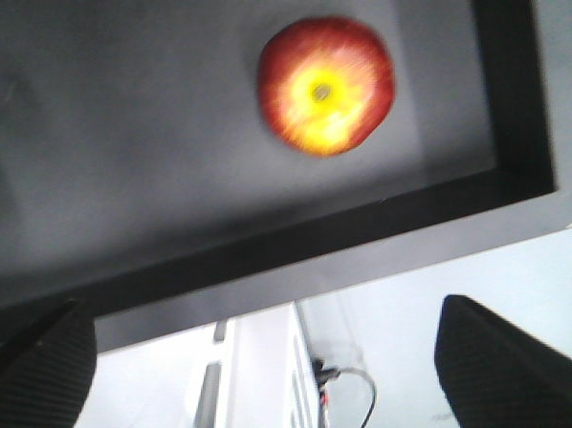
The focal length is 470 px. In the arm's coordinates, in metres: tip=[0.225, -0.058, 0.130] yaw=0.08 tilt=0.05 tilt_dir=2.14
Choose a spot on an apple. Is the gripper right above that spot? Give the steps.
Apple: at (326, 90)
Where the gripper would land: (269, 158)
Gap right in the picture ≈ 0.027 m
Gap up in the picture ≈ 0.051 m
Picture right, in the arm's axes = (cos(yaw), sin(yaw)) = (cos(0.08), sin(0.08)) = (0.997, 0.080)
Picture up, in the arm's axes = (-sin(yaw), cos(yaw)) = (-0.080, 0.997)
Move = gap right × picture right + gap up × picture up = 0.027 × (0.997, 0.080) + 0.051 × (-0.080, 0.997) = (0.023, 0.053) m
New position = tip + move = (0.225, -0.058) + (0.023, 0.053) = (0.248, -0.005) m
Length of the move = √(0.023² + 0.053²) = 0.058 m
Lined up (within 0.02 m)? 0.058 ≥ 0.02, so no
